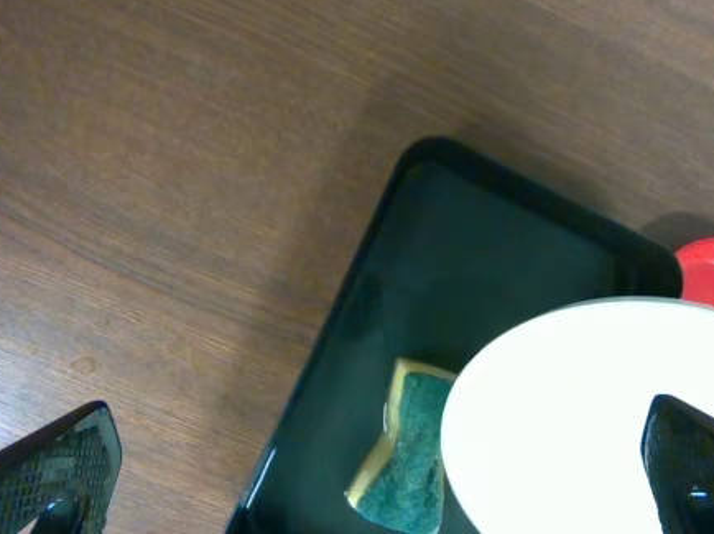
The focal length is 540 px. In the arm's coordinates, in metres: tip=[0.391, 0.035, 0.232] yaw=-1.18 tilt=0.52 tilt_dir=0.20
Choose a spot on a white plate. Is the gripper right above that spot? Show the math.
White plate: at (556, 388)
Going straight down, the gripper lands at: (341, 313)
Offset right in the picture ≈ 0.072 m
Offset up in the picture ≈ -0.014 m
Picture right, in the arm's axes = (cos(yaw), sin(yaw)) = (cos(-1.18), sin(-1.18)) = (0.381, -0.925)
Picture up, in the arm's axes = (-sin(yaw), cos(yaw)) = (0.925, 0.381)
Move = offset right × picture right + offset up × picture up = 0.072 × (0.381, -0.925) + (-0.014) × (0.925, 0.381) = (0.014, -0.072) m
New position = tip + move = (0.391, 0.035) + (0.014, -0.072) = (0.405, -0.037) m
Distance to move = √(0.014² + (-0.072)²) = 0.073 m
Lined up (within 0.02 m)? 0.073 ≥ 0.02, so no
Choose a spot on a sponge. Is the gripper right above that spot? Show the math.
Sponge: at (395, 490)
Going straight down, the gripper lands at: (341, 313)
Offset right in the picture ≈ 0.032 m
Offset up in the picture ≈ -0.101 m
Picture right, in the arm's axes = (cos(yaw), sin(yaw)) = (cos(-1.18), sin(-1.18)) = (0.381, -0.925)
Picture up, in the arm's axes = (-sin(yaw), cos(yaw)) = (0.925, 0.381)
Move = offset right × picture right + offset up × picture up = 0.032 × (0.381, -0.925) + (-0.101) × (0.925, 0.381) = (-0.081, -0.068) m
New position = tip + move = (0.391, 0.035) + (-0.081, -0.068) = (0.310, -0.033) m
Distance to move = √((-0.081)² + (-0.068)²) = 0.106 m
Lined up (within 0.02 m)? 0.106 ≥ 0.02, so no
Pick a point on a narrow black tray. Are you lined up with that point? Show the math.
Narrow black tray: at (484, 252)
Going straight down, the gripper lands at: (341, 313)
Offset right in the picture ≈ 0.090 m
Offset up in the picture ≈ 0.038 m
Picture right, in the arm's axes = (cos(yaw), sin(yaw)) = (cos(-1.18), sin(-1.18)) = (0.381, -0.925)
Picture up, in the arm's axes = (-sin(yaw), cos(yaw)) = (0.925, 0.381)
Move = offset right × picture right + offset up × picture up = 0.090 × (0.381, -0.925) + 0.038 × (0.925, 0.381) = (0.069, -0.069) m
New position = tip + move = (0.391, 0.035) + (0.069, -0.069) = (0.460, -0.034) m
Distance to move = √(0.069² + (-0.069)²) = 0.098 m
Lined up (within 0.02 m)? 0.098 ≥ 0.02, so no
